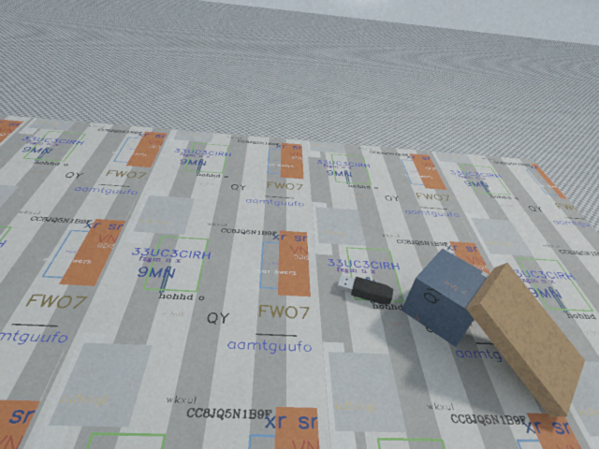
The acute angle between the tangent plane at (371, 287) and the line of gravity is 88°.
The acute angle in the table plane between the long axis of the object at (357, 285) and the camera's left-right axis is 16°.
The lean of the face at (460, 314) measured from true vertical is 0°.
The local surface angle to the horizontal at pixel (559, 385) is 30°.
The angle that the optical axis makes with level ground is 40°.
